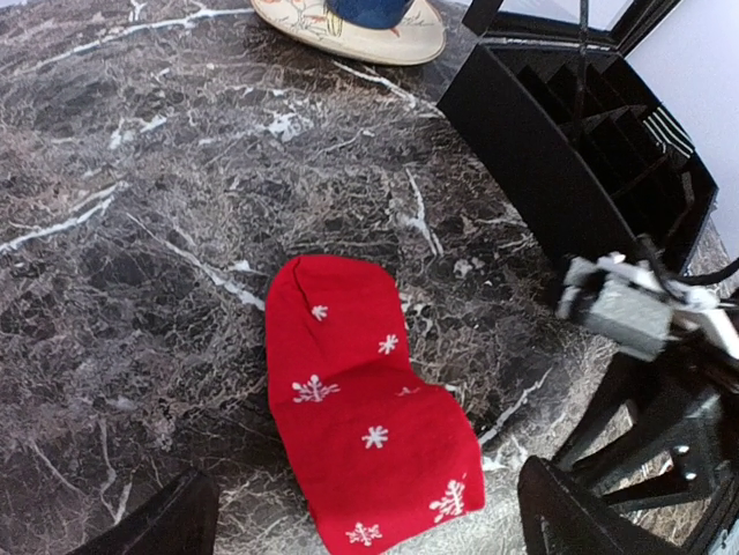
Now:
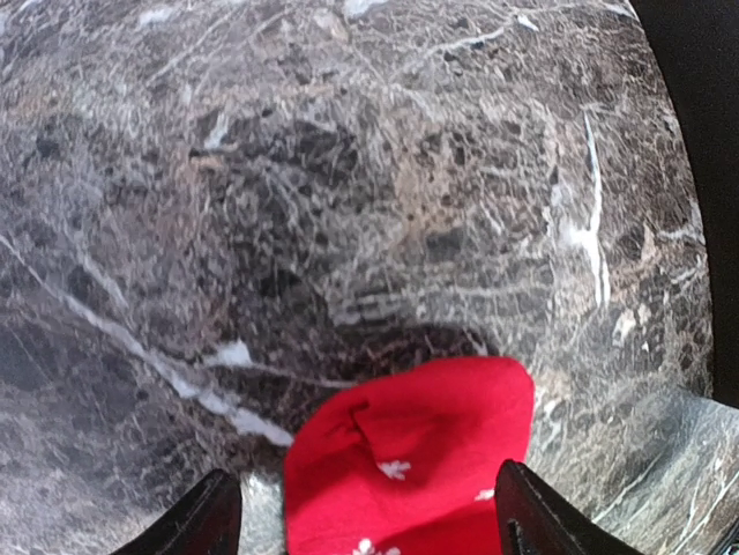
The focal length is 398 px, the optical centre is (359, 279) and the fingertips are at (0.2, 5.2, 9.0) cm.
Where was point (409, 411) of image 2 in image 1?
[325, 276]
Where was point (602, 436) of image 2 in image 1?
[474, 337]
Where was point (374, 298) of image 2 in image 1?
[303, 244]
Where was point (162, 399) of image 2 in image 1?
[206, 286]
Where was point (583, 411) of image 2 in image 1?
[448, 315]
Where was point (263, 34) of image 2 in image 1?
[250, 149]
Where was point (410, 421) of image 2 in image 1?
[326, 282]
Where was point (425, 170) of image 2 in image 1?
[321, 196]
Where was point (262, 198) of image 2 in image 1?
[253, 206]
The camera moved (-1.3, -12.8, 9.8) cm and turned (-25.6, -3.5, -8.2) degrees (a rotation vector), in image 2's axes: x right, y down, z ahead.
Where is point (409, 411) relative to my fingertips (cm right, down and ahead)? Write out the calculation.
In image 1: (325, 276)
Lens distortion: small
With the camera's turn undone = (325, 276) rotated by (25.6, 3.5, 8.2) degrees = (362, 82)
Disparity in y = 82 - 411 = -329 px
Pixels from centre = 82 - 279 = -197 px
Depth = (focal length × move down - pixels from centre × move ahead) / disparity = (398 × (-12.8) - (-197) × 9.8) / (-329) = (-5094.4 - (-1930.6)) / (-329) = -3163.8 / (-329) = 9.6 cm
Right of the camera = (x - centre x) × depth / focal length = (409 - 359) × 9.6 / 398 = 1.2 cm
Down from the camera = (y - centre y) × depth / focal length = (411 - 279) × 9.6 / 398 = 3.2 cm
Offset = (right, down, depth) - fingertips = (1.2, 3.2, 9.6) - (0.2, 5.2, 9.0) = (1.0, -2.0, 0.6) cm
Between the fingers? maybe
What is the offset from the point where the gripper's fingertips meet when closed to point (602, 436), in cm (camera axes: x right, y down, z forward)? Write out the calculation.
In image 1: (474, 337)
Lens distortion: too large to triangulate
Estimated depth ≈ 13.9 cm
Right of the camera ≈ 10.4 cm
Down from the camera ≈ 6.7 cm
Offset = (right, down, depth) - fingertips = (10.4, 6.7, 13.9) - (0.2, 5.2, 9.0) = (10.2, 1.5, 4.9) cm
Between the fingers? no
